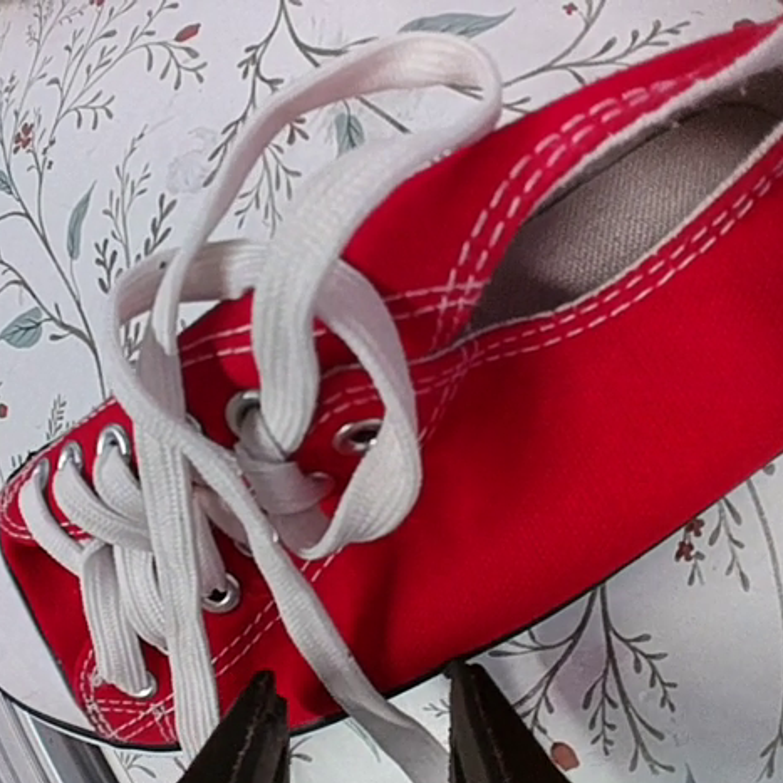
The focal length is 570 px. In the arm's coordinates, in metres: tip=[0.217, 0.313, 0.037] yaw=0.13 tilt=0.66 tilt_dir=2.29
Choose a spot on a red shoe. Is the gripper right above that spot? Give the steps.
Red shoe: at (585, 364)
Where the gripper would land: (367, 691)
Offset right in the image ~ 0.038 m
Offset up in the image ~ 0.054 m
Image right, in the arm's axes = (cos(yaw), sin(yaw)) = (cos(0.13), sin(0.13)) = (0.992, 0.130)
Image up, in the arm's axes = (-sin(yaw), cos(yaw)) = (-0.130, 0.992)
Move = offset right * image right + offset up * image up = 0.038 * (0.992, 0.130) + 0.054 * (-0.130, 0.992) = (0.031, 0.059) m
Goal = tip + move = (0.217, 0.313) + (0.031, 0.059) = (0.248, 0.372) m
Distance to move = sqrt(0.031**2 + 0.059**2) = 0.067 m
Lined up (within 0.02 m)? 0.067 >= 0.02, so no
